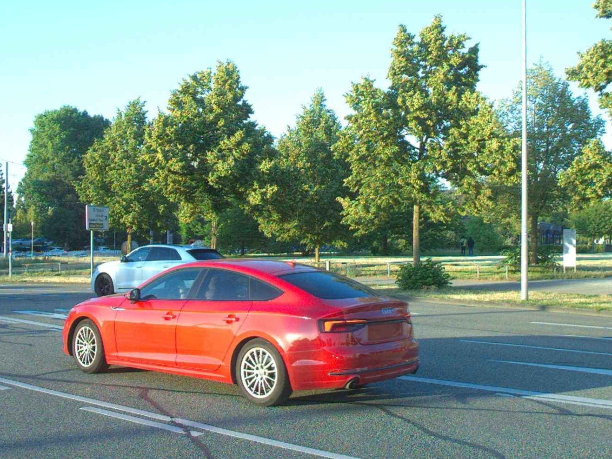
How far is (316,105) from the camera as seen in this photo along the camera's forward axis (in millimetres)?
40388

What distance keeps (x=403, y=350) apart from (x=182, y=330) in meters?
2.46

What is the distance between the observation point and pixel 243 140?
105ft

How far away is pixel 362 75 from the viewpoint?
998 inches

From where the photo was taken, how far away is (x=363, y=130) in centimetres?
2478

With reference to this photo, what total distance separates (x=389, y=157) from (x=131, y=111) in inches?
918

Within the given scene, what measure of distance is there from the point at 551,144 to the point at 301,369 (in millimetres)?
29918

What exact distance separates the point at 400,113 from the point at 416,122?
7.84ft

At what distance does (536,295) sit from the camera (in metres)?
24.7

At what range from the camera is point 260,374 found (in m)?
7.39

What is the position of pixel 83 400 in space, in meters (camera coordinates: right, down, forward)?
(-2.26, 1.65, 7.51)

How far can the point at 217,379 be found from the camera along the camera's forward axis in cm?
774

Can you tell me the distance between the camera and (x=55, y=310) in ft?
60.4

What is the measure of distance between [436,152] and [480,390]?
1793 centimetres

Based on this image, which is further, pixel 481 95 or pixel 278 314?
pixel 481 95

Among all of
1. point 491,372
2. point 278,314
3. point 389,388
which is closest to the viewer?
point 389,388

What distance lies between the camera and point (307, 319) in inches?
278

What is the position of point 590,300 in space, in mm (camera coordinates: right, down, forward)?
(8319, 1972, 22349)

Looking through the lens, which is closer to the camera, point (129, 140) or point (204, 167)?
point (204, 167)

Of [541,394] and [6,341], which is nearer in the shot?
[541,394]

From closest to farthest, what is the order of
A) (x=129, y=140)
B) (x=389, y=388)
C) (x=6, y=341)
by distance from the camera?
(x=389, y=388) < (x=6, y=341) < (x=129, y=140)

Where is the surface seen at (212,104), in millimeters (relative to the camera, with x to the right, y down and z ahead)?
(-4070, -5172, 32488)

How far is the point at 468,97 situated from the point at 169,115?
13.5 meters
